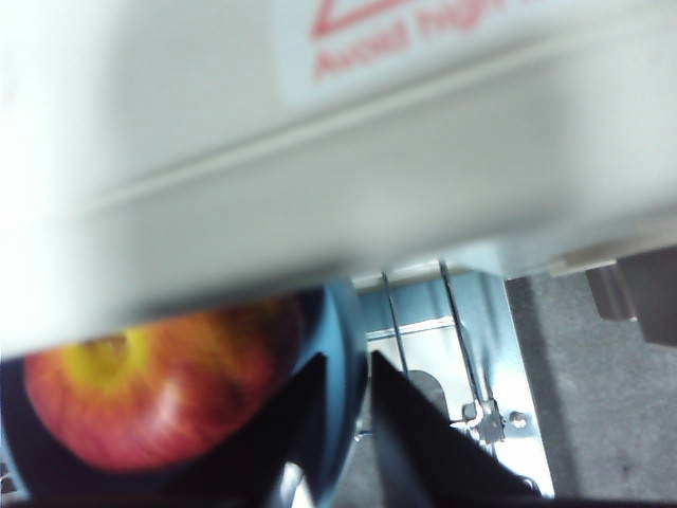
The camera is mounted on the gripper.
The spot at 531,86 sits 3.8 centimetres from the camera.
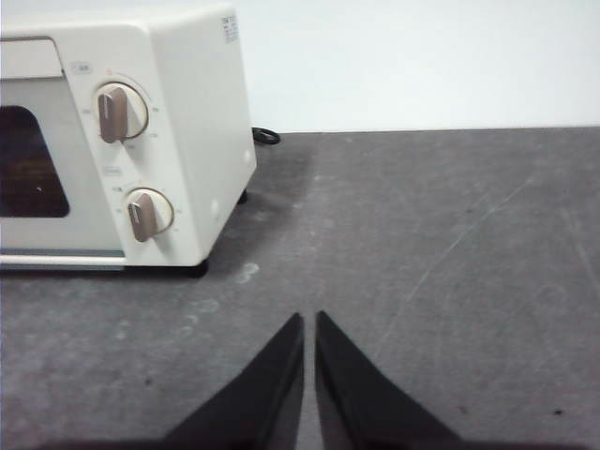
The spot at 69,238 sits 34.5 centimetres from the camera.
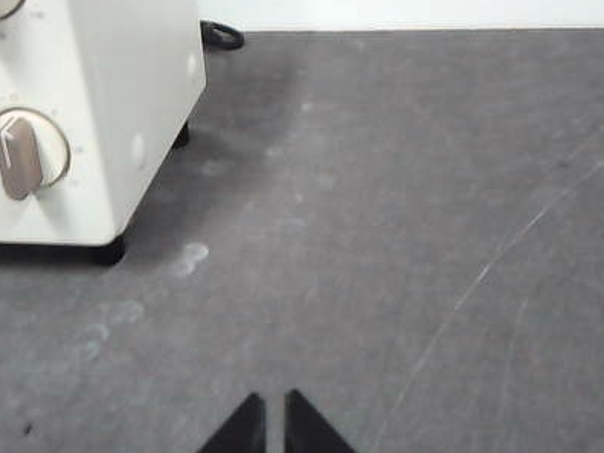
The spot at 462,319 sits 32.3 centimetres from the camera.
